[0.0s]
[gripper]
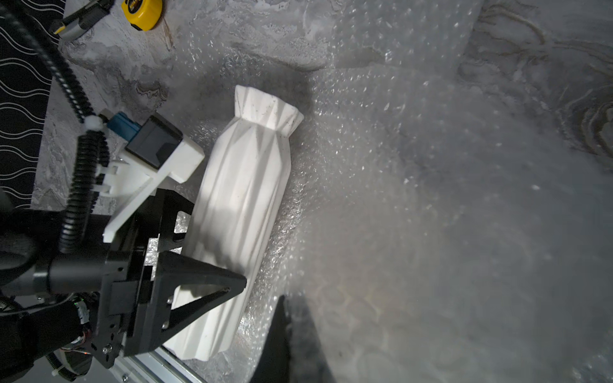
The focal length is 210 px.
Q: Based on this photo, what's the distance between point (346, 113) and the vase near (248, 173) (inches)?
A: 4.8
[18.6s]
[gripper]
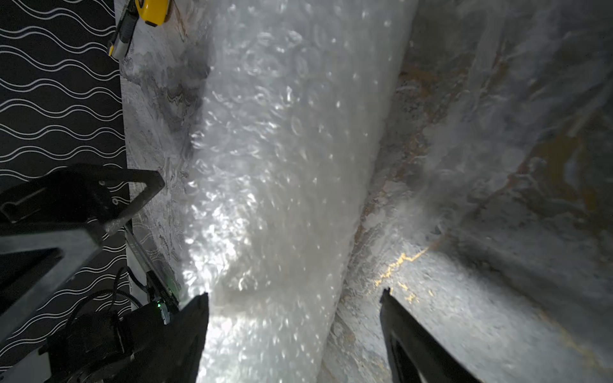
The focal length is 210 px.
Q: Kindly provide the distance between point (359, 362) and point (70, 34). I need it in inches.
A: 27.3
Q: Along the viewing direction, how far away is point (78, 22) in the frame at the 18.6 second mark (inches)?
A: 16.9
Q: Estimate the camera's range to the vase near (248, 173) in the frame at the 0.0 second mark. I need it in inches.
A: 7.3
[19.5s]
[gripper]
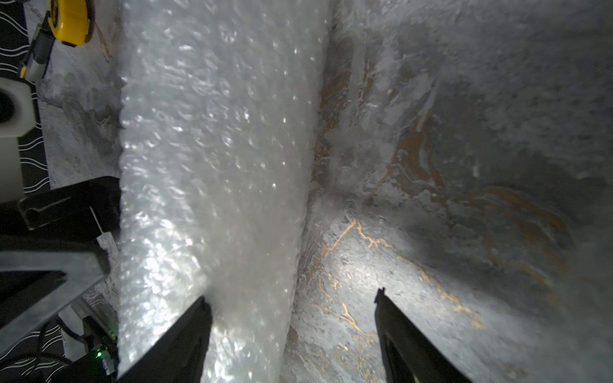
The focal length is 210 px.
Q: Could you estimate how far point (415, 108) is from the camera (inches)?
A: 4.1
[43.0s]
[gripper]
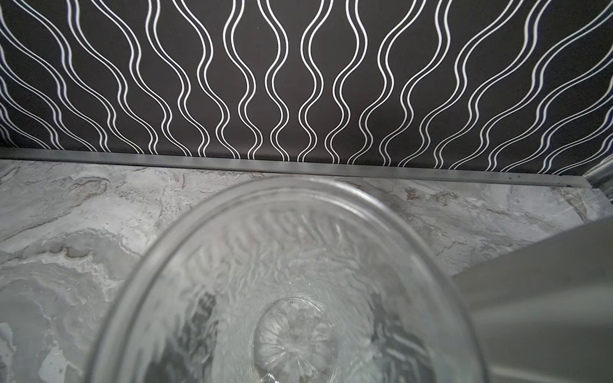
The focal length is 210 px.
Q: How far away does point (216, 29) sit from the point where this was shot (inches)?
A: 8.8
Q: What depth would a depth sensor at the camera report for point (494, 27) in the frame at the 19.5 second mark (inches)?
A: 3.4
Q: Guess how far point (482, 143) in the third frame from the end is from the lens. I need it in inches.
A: 3.8
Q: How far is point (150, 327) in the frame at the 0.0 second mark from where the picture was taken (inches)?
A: 5.5
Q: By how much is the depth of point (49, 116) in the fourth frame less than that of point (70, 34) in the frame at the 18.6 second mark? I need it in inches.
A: 4.2
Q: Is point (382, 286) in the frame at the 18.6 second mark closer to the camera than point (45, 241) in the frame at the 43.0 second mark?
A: Yes
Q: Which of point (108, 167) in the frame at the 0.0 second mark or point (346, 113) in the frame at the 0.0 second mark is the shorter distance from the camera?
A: point (108, 167) in the frame at the 0.0 second mark
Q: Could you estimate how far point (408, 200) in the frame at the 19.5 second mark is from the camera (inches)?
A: 4.3
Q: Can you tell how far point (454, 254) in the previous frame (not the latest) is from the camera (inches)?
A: 4.1
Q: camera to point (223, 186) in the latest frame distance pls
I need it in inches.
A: 11.8
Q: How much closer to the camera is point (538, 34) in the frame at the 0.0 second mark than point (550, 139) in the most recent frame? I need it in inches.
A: 4.5
